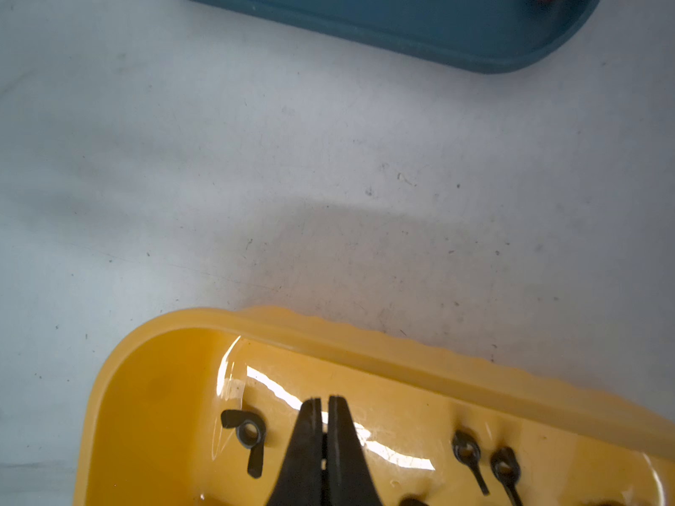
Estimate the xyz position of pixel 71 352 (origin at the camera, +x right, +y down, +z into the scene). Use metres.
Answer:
(-0.169, 0.059, 0.174)

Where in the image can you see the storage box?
(368, 340)

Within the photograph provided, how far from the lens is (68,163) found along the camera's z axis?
0.559ft

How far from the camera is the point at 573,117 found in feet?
0.42

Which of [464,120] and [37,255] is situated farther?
[37,255]

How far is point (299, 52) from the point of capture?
14.7 cm

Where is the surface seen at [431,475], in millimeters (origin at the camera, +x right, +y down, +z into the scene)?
(46, 101, 139)

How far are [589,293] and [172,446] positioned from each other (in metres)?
0.21

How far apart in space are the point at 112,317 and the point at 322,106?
17.0 centimetres

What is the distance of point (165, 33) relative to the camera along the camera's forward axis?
159 millimetres

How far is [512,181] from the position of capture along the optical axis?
0.13m

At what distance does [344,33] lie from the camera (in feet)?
0.45

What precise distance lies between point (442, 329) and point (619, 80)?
126 mm

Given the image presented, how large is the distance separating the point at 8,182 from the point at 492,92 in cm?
29.2

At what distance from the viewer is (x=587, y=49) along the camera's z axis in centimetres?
12.8

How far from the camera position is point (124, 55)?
0.16 m

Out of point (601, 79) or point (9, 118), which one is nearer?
point (601, 79)

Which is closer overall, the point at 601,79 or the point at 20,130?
the point at 601,79
